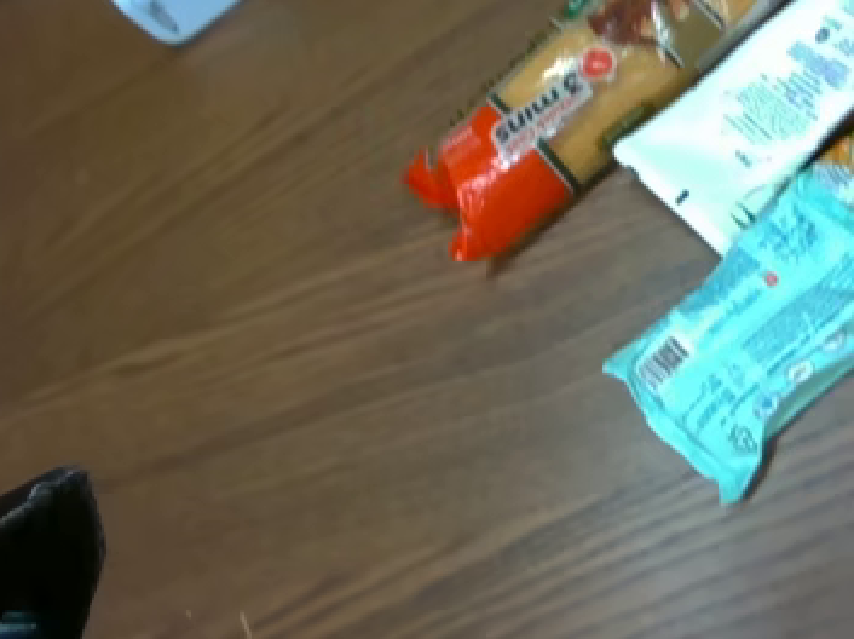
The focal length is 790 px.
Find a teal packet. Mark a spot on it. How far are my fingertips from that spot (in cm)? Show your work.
Where the fingertips would meet: pixel (477, 516), depth ≈ 9.5 cm
Teal packet: pixel (816, 296), depth ≈ 32.2 cm
Forward = object depth - fingertip depth = 32.2 - 9.5 = 22.7 cm
Right of the fingertips ≈ 13.9 cm
Down from the fingertips ≈ -0.7 cm
Straight-line distance = √(forward² + right² + down²) = √(22.7² + 13.9² + (-0.7)²) = 26.6 cm
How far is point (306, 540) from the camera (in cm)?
41.4
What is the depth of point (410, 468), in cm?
40.3
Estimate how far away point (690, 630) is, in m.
0.331
